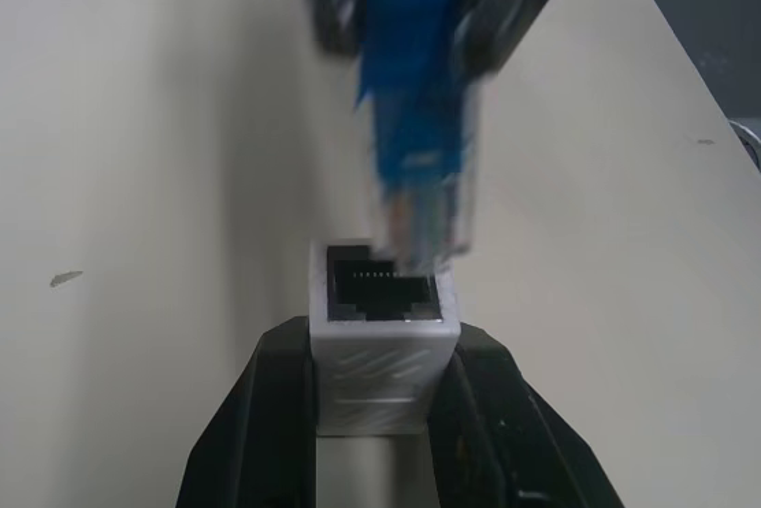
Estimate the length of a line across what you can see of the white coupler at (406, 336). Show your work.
Physical size ≈ 2.0 cm
Edge pixels: (310, 339), (459, 335)
Size in the image = √((459 − 310)² + (339 − 335)²) = 149 px
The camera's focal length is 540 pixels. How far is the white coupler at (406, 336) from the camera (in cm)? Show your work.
Depth = focal length × physical size / size in the image = 540 × 2.0 / 149 = 7.2 cm
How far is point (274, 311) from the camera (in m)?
0.11
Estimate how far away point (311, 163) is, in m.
0.14
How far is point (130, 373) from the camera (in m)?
0.10
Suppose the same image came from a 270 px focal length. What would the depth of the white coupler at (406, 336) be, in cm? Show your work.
Depth = focal length × physical size / size in the image = 270 × 2.0 / 149 = 3.6 cm
